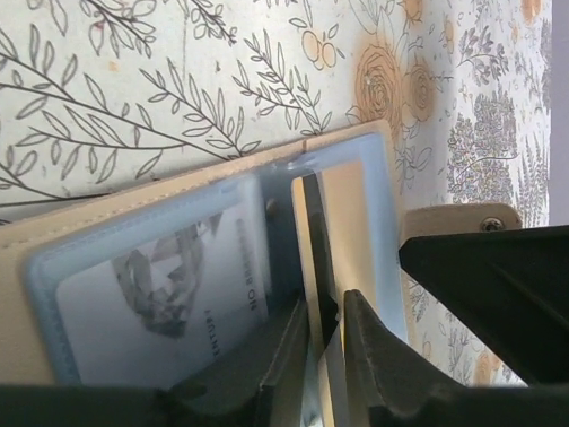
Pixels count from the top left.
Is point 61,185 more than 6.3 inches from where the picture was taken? no
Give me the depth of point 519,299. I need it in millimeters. 168 millimeters
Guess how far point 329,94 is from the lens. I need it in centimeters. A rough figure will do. 17 centimeters
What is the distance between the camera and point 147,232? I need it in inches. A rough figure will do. 4 inches
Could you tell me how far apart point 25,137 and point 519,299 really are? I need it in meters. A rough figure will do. 0.16 meters
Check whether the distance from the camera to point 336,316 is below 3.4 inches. no
